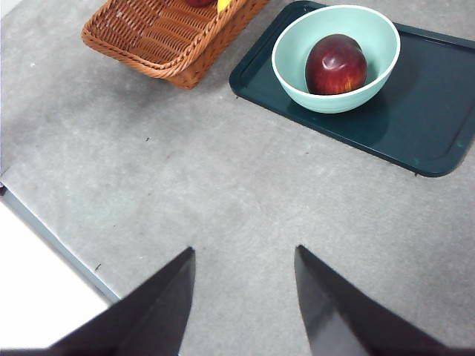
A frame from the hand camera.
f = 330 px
### How far does the hand need to go straight ahead to be even with the dark tray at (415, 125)?
0.219 m

### The dark tray is the target. How far do I shift sideways and vertically to align?
right 0.168 m; up 0.000 m

### How should I move — left/right, up/down — so the gripper aims at the green bowl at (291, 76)?
right 0.051 m; up 0.042 m

### How far are the fingers' ends from the plum?
0.251 m

### how far do the fingers have to go forward to get to the green bowl
0.273 m

